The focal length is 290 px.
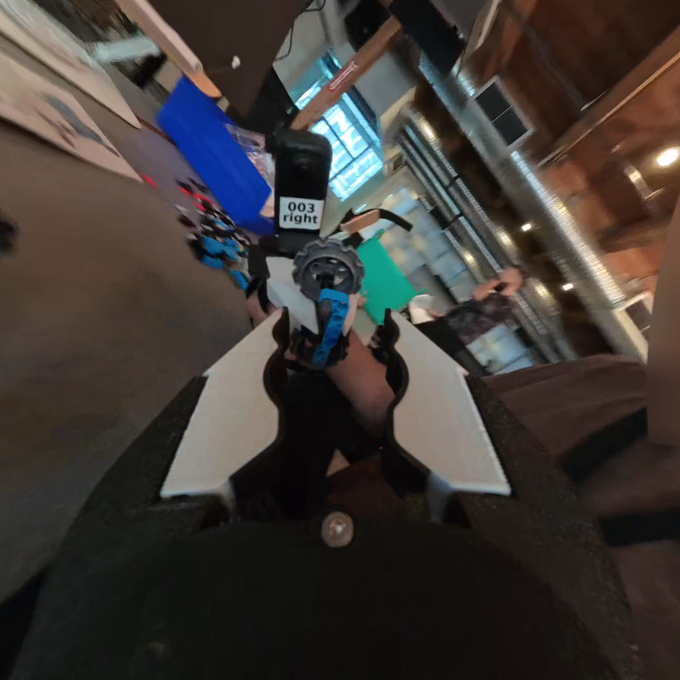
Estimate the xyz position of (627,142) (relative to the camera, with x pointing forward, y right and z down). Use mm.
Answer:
(2785, 2739, -1878)

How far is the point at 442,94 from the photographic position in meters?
3.36

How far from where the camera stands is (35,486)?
12.9cm

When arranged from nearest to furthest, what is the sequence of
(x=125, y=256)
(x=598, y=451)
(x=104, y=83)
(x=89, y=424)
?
1. (x=89, y=424)
2. (x=598, y=451)
3. (x=125, y=256)
4. (x=104, y=83)

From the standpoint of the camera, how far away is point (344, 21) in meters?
4.59

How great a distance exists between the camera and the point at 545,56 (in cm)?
231.4

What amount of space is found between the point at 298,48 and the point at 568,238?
481.1 centimetres

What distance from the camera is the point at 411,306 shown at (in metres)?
1.90

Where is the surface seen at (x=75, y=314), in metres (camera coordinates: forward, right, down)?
(0.193, -0.173, -0.016)

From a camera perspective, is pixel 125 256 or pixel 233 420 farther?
pixel 125 256

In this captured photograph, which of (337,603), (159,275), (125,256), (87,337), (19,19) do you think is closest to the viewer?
(337,603)

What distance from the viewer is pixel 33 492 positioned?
5.02 inches

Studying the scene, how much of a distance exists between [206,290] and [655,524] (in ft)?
1.38

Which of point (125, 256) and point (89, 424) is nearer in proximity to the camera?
point (89, 424)

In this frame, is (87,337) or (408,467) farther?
(87,337)

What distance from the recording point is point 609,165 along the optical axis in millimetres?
3088

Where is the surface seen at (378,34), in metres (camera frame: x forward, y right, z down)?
(3.680, 0.487, -3.836)

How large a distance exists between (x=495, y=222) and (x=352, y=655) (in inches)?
232.93

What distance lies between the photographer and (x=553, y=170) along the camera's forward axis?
3548 mm

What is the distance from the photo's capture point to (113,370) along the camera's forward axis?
0.19 meters

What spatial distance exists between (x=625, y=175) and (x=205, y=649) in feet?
14.83

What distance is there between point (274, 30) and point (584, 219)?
177.58 inches

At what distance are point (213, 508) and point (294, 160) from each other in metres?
0.25
